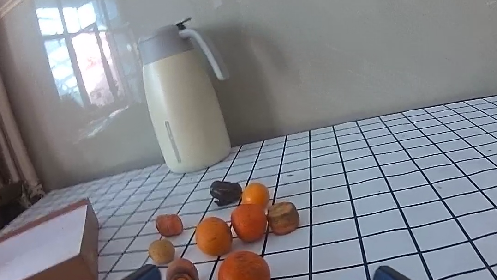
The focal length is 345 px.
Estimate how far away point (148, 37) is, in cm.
54.8
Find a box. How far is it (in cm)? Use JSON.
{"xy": [24, 262], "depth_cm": 43.5}
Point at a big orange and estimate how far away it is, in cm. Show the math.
Pixel: (244, 276)
Edge pixels: (217, 277), (270, 277)
Size in the image = 270 - 217 = 53 px
Real size ~ 4.3 cm
Distance from the camera = focal length * real size / size in the image = 345 * 4.3 / 53 = 28.0 cm
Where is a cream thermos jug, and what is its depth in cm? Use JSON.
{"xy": [183, 105], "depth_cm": 58.5}
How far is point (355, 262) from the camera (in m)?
0.282
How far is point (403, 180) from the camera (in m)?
0.390
